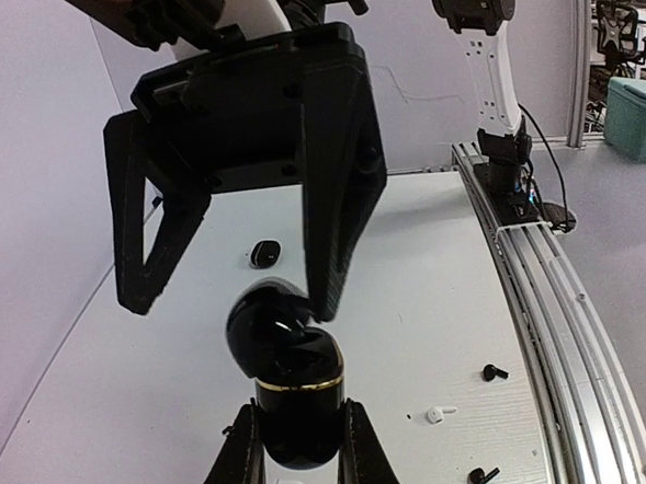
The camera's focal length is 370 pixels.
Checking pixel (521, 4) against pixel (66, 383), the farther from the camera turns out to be pixel (521, 4).
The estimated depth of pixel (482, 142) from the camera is 21.8 inches.
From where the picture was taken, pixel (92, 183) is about 26.0 inches away.
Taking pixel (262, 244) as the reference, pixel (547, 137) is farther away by 5.1 inches.
